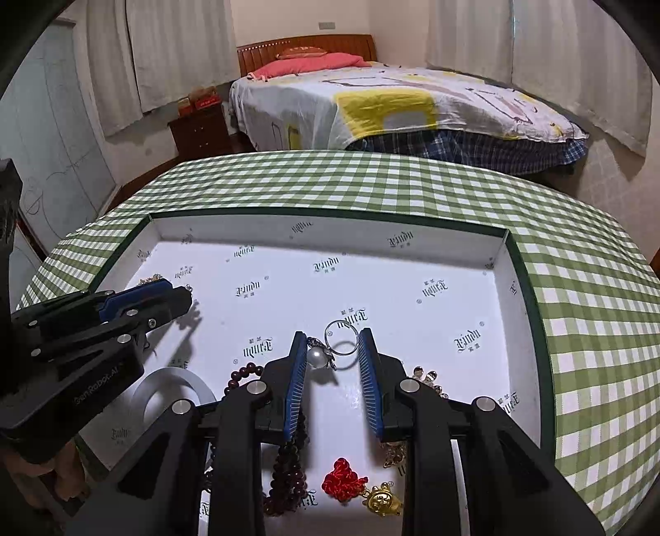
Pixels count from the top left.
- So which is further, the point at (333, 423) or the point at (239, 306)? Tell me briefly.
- Probably the point at (239, 306).
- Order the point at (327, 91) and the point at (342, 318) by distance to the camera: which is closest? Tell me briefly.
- The point at (342, 318) is in front.
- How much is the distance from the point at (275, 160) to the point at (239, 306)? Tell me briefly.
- My estimate is 30.3cm.
